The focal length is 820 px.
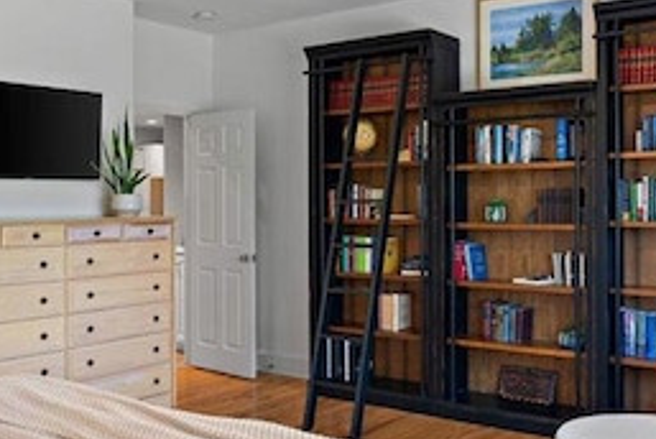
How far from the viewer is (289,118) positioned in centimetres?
594

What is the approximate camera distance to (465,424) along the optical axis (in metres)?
4.53

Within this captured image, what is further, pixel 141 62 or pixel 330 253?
pixel 141 62

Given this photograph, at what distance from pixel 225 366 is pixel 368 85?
235cm

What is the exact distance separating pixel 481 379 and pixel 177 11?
315cm

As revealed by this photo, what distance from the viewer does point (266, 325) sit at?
19.9 feet

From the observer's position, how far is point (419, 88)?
15.8 ft

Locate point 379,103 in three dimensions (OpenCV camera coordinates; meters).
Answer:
(0.33, -0.72, 5.11)

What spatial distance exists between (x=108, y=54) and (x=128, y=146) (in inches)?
24.2

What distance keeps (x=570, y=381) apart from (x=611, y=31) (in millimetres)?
1922

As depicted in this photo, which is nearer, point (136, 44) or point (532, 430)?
point (532, 430)

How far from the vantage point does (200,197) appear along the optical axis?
20.5 ft

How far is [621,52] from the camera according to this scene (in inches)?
164

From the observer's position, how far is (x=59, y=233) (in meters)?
4.46

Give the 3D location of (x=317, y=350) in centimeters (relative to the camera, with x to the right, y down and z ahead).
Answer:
(-5, 74, 464)

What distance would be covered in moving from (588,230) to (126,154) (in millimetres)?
2795

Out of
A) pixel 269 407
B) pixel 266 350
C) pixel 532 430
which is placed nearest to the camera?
pixel 532 430

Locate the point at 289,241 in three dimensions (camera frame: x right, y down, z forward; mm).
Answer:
(-259, 157, 5941)

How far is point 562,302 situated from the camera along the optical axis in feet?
14.9

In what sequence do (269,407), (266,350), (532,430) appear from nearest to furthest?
(532,430), (269,407), (266,350)

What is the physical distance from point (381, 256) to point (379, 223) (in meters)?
0.37

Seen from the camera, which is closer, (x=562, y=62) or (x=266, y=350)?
(x=562, y=62)

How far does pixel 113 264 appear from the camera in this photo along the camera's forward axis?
473 centimetres
